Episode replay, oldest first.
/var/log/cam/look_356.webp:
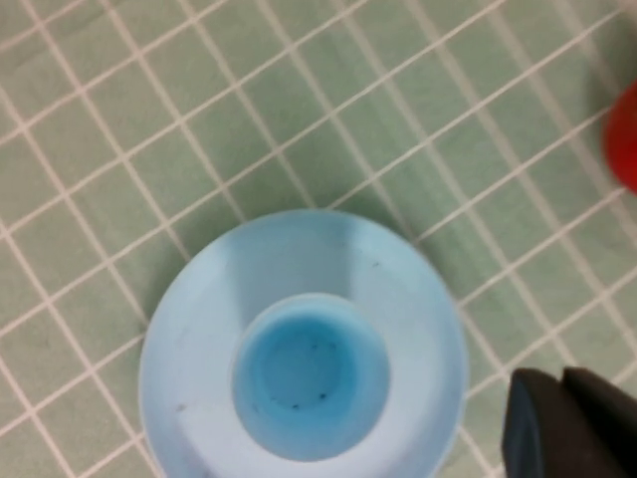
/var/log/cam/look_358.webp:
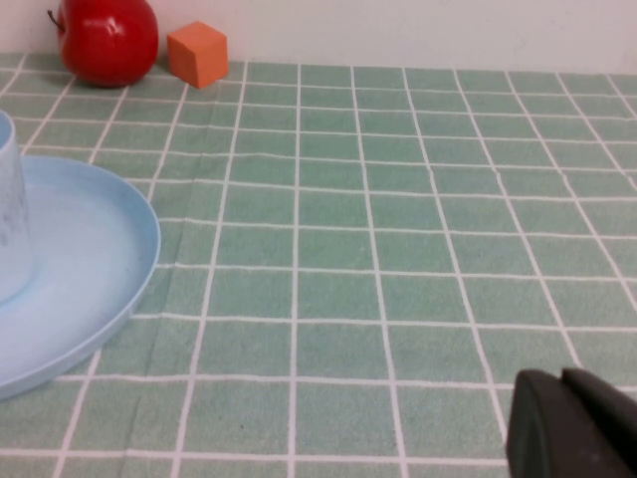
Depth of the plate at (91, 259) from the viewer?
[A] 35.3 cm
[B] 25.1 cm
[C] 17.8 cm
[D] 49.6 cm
A
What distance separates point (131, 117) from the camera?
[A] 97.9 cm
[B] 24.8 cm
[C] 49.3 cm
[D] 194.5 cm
C
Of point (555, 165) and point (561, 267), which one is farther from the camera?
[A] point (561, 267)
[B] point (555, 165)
B
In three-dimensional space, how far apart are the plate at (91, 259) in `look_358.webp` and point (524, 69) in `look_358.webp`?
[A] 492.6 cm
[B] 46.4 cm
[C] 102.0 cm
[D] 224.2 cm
B
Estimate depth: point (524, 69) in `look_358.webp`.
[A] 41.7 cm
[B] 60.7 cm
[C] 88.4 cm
B
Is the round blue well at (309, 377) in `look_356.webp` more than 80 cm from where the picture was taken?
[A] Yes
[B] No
B
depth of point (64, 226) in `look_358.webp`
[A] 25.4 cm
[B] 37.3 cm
B
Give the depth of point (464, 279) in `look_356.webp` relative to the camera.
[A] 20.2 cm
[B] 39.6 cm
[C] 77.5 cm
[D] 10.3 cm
B
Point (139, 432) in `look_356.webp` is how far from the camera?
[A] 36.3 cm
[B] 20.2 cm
A
